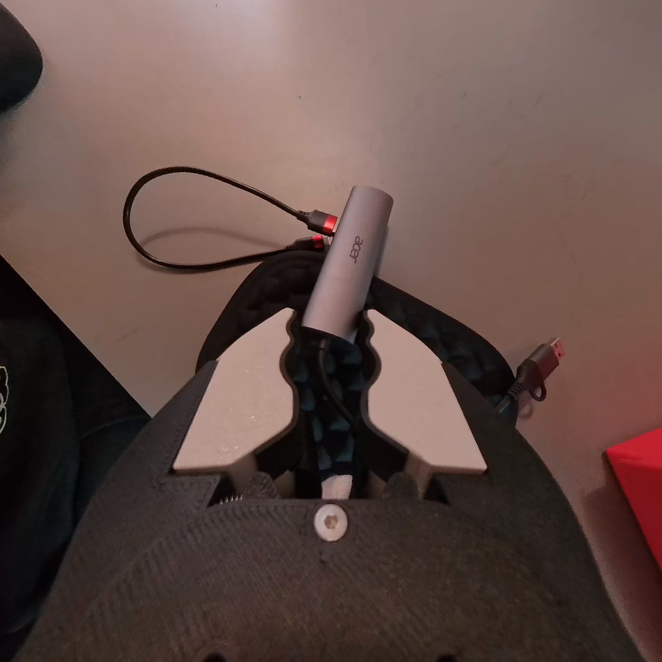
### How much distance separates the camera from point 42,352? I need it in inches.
About 7.9 inches.

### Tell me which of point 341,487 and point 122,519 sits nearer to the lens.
Point 122,519.

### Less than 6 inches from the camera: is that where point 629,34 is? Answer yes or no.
No.

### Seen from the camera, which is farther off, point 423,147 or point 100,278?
Point 423,147.

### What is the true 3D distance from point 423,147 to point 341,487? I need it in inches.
About 9.4 inches.

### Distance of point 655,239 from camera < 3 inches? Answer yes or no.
No.

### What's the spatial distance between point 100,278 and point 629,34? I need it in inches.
About 18.4 inches.

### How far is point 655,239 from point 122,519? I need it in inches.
About 13.2 inches.

